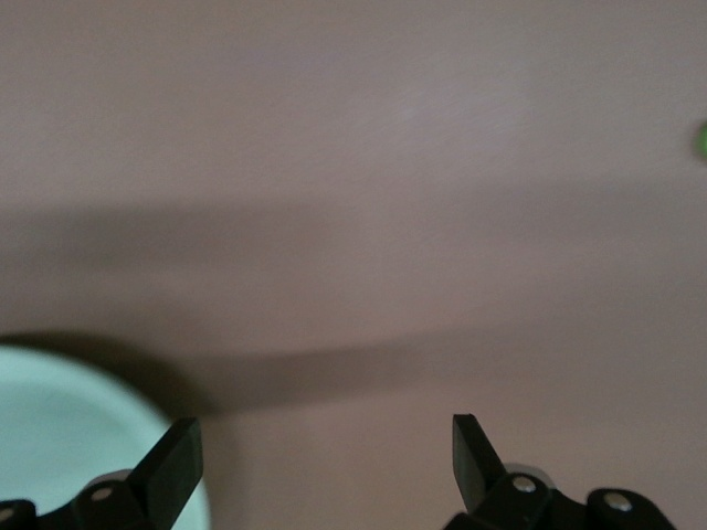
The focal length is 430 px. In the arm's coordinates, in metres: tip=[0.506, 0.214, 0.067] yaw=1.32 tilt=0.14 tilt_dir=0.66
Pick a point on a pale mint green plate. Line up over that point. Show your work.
Pale mint green plate: at (74, 425)
Going straight down, the gripper lands at: (319, 346)
Gap right in the picture ≈ -0.131 m
Gap up in the picture ≈ -0.034 m
Picture right, in the arm's axes = (cos(yaw), sin(yaw)) = (cos(1.32), sin(1.32)) = (0.248, 0.969)
Picture up, in the arm's axes = (-sin(yaw), cos(yaw)) = (-0.969, 0.248)
Move = gap right × picture right + gap up × picture up = -0.131 × (0.248, 0.969) + (-0.034) × (-0.969, 0.248) = (0.000, -0.135) m
Goal = tip + move = (0.506, 0.214) + (0.000, -0.135) = (0.506, 0.079) m
Distance to move = √(0.000² + (-0.135)²) = 0.135 m
Lined up before moving (within 0.02 m)? 0.135 ≥ 0.02, so no
